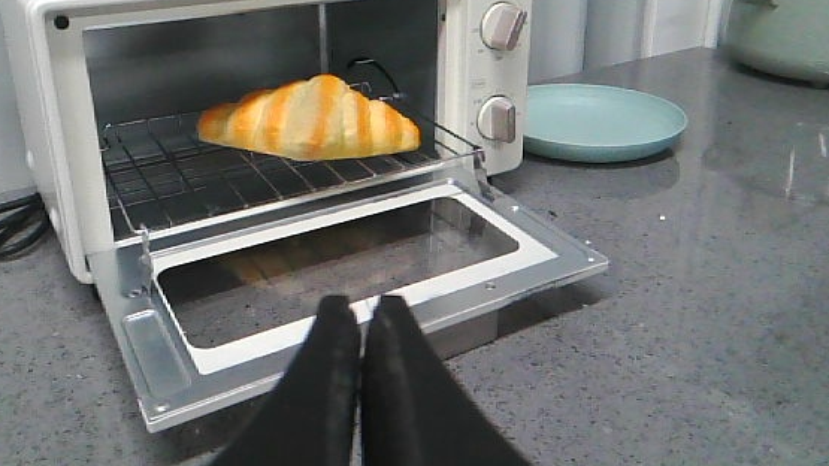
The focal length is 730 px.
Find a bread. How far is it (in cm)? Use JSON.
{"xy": [309, 120], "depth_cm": 48.3}
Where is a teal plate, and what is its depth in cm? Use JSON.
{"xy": [578, 123], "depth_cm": 78.3}
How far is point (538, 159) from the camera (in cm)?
70.7
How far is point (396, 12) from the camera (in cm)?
61.7
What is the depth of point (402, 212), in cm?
59.5
